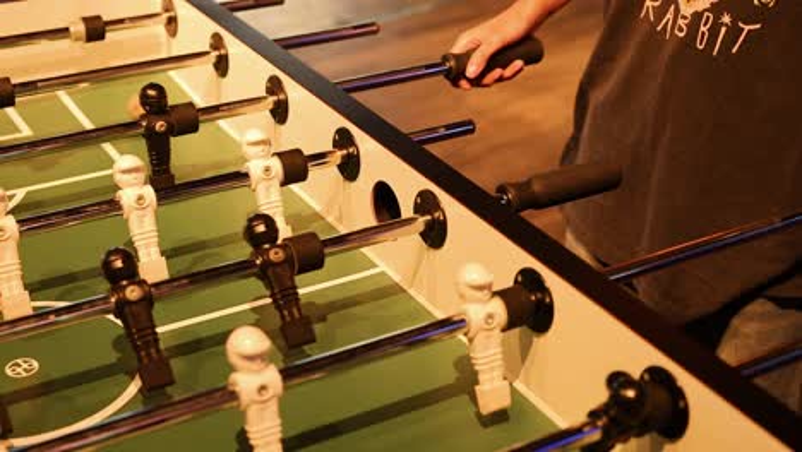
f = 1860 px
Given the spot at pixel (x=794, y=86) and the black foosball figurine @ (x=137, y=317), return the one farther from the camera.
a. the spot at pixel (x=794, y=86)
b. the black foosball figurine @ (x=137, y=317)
a.
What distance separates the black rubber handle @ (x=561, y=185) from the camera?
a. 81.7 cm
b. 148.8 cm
b.
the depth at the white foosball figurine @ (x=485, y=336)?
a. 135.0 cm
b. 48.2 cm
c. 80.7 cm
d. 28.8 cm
a.
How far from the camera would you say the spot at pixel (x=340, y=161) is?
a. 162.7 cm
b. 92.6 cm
a.
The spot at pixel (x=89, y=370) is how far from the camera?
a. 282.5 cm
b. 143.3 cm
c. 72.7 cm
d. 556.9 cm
b.
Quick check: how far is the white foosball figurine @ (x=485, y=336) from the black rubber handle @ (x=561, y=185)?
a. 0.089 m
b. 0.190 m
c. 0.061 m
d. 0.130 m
b.
